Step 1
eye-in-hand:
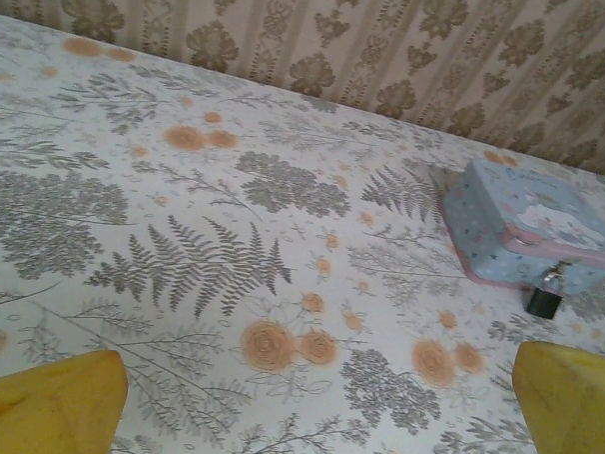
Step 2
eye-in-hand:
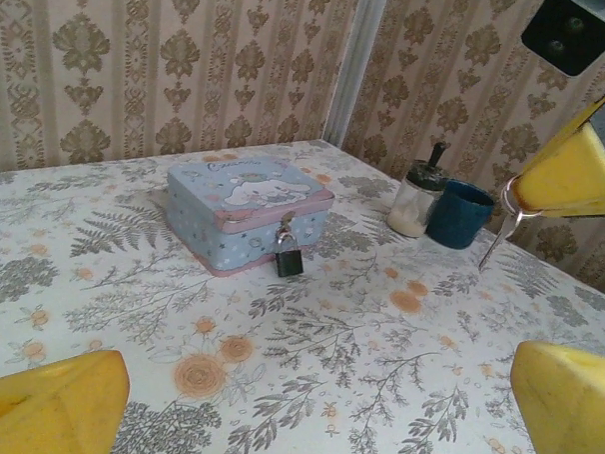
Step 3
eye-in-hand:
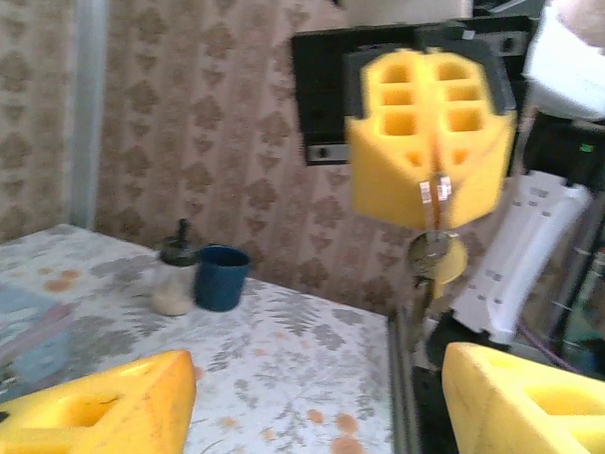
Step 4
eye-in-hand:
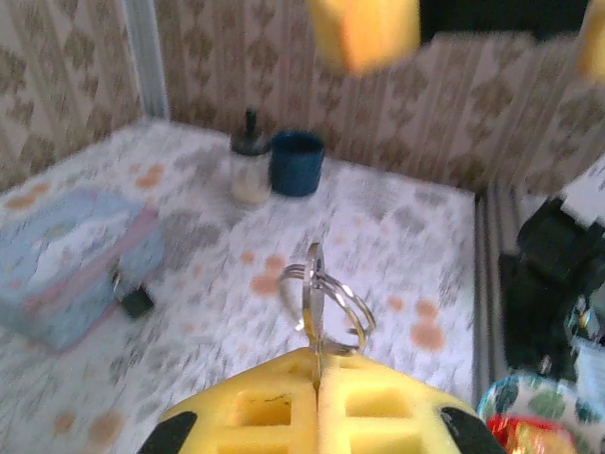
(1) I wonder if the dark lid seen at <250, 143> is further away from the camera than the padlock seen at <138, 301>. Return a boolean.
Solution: true
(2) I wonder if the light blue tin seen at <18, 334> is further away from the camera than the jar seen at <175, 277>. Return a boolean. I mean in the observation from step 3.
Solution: false
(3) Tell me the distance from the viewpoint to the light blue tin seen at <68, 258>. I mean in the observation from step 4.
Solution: approximately 40.3 centimetres
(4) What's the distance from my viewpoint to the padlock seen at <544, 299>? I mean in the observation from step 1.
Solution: approximately 40.9 centimetres
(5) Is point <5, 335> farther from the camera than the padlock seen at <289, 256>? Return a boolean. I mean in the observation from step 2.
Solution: false
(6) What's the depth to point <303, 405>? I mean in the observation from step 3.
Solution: approximately 48.8 centimetres
